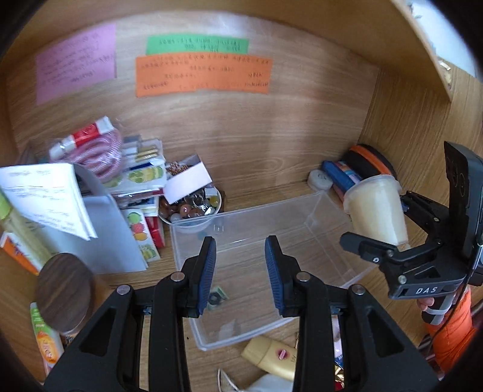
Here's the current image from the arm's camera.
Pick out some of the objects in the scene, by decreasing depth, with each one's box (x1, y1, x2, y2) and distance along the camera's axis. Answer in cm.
1. small white round container: [307, 169, 333, 192]; 42.4 cm
2. clear plastic bin: [171, 192, 374, 350]; 33.8 cm
3. white bowl: [159, 187, 222, 233]; 25.1 cm
4. orange paper note: [136, 52, 273, 97]; 19.7 cm
5. green paper note: [146, 34, 248, 55]; 17.3 cm

